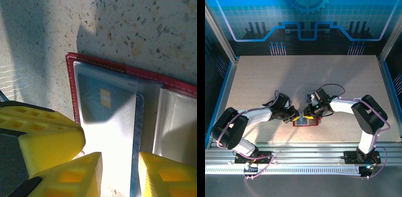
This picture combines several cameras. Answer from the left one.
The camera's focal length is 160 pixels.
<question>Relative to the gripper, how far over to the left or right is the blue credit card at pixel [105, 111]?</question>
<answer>left: 9 millimeters</answer>
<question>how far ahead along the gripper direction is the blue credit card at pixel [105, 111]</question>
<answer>around 20 millimeters</answer>
